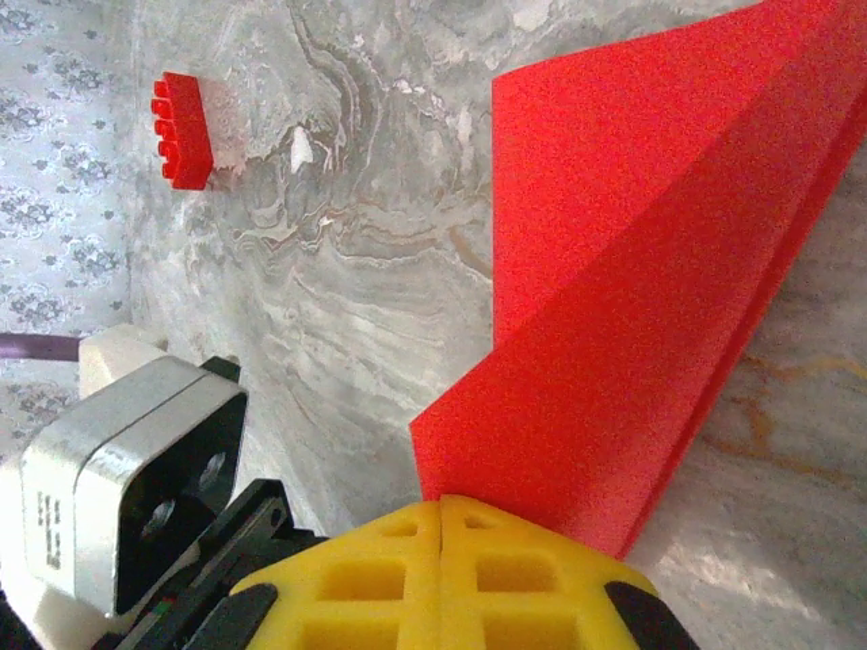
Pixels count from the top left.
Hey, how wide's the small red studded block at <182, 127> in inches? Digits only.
1.1

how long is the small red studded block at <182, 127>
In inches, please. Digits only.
2.8

